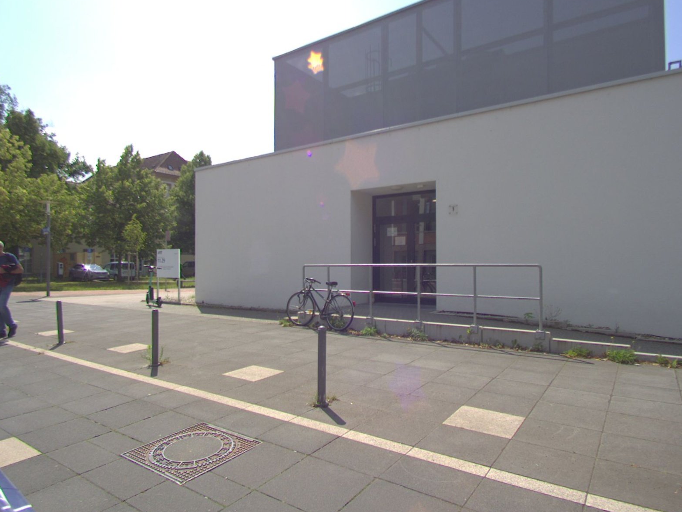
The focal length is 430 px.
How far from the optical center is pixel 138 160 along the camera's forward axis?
32.5 m

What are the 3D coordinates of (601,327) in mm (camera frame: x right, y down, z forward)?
(4637, 1234, 7854)

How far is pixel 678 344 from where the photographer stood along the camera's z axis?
6.85 metres

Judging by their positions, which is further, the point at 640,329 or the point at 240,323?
the point at 240,323

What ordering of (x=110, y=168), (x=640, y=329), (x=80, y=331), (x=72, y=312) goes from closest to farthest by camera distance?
(x=640, y=329)
(x=80, y=331)
(x=72, y=312)
(x=110, y=168)

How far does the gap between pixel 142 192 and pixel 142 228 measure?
102 inches

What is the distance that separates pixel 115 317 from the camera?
1158 cm

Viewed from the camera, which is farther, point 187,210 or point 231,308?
point 187,210

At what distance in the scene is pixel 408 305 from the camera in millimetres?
11168

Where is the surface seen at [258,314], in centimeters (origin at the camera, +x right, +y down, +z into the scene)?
(-224, 155, 1180)

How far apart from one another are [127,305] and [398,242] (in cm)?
951

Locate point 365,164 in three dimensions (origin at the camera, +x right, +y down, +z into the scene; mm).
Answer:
(601, -2182, 10666)

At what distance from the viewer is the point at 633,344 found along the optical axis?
700 cm

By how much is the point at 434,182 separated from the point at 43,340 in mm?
8578

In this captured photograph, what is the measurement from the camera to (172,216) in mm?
31512

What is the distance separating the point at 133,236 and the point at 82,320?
1672cm

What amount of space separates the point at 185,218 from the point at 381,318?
1776 inches

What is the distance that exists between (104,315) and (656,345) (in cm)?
1274

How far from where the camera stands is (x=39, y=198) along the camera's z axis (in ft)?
84.4

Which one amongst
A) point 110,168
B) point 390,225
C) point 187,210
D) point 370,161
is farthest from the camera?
point 187,210

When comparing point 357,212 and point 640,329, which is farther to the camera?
point 357,212

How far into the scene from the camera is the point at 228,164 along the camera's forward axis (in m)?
13.5

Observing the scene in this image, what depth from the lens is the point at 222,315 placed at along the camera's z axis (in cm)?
1163
